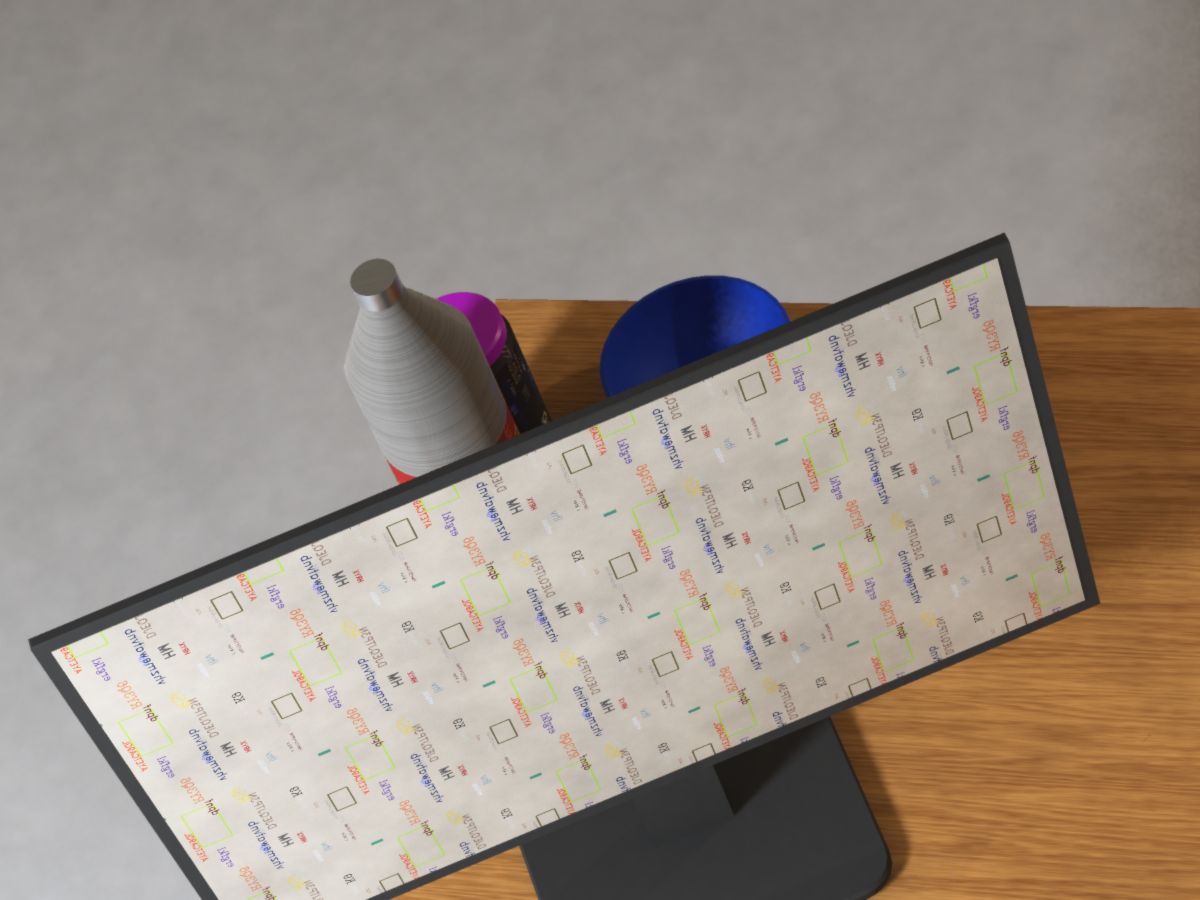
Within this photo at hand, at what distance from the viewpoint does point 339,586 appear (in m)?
1.979

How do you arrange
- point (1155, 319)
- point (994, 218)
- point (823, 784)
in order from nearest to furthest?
point (823, 784)
point (1155, 319)
point (994, 218)

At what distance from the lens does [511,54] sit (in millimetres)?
3620

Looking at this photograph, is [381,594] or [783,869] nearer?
[381,594]

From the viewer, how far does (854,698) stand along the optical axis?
7.246 feet

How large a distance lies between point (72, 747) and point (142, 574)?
0.628ft

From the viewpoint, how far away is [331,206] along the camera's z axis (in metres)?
3.557

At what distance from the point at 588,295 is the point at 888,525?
1338 millimetres

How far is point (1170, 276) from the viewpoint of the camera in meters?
3.238

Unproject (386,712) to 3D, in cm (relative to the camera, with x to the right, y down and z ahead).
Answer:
(-12.5, 15.4, 207.5)

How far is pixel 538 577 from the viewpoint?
6.647 feet

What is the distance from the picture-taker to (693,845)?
2.276 m

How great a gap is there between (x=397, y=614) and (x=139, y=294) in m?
1.597

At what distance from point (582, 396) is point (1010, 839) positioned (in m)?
0.496

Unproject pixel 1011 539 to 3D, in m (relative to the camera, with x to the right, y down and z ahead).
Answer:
(0.248, 0.054, 2.136)

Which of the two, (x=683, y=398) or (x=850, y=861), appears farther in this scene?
(x=850, y=861)

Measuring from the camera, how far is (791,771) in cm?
229.0

